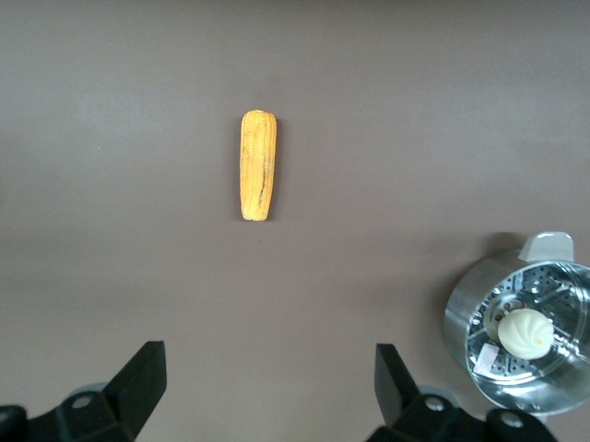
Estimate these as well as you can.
Is the corn seen at (256, 167) further back in the scene than the surface at (386, 409)?
Yes
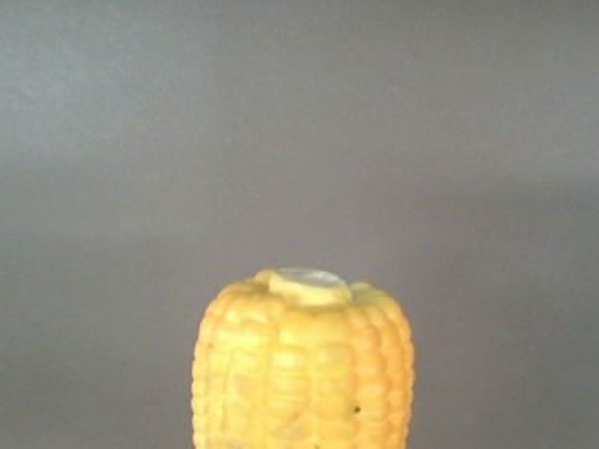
Is the surface at (374, 173) further back in the scene than the corn seen at (301, 397)?
Yes
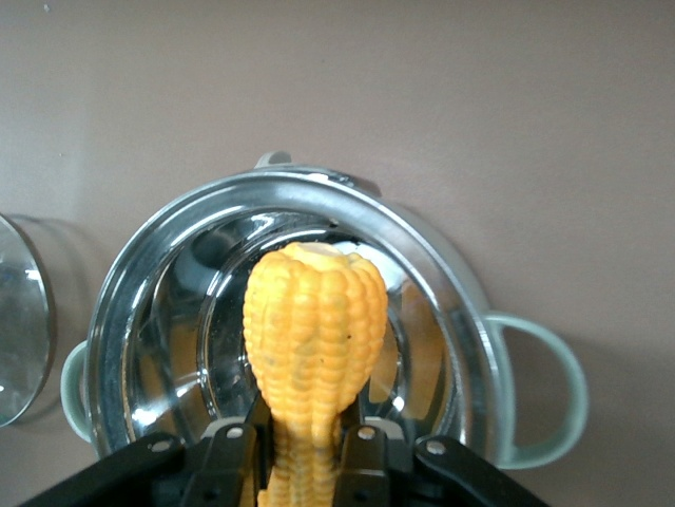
Is the surface at (341, 388) further back in the scene than the surface at (639, 436)?
No
